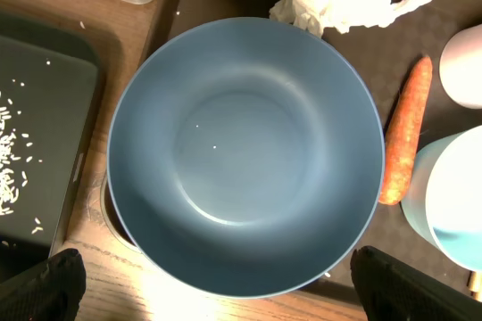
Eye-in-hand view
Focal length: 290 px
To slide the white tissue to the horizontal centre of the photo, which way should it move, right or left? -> Left.
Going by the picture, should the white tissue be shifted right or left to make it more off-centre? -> Right.
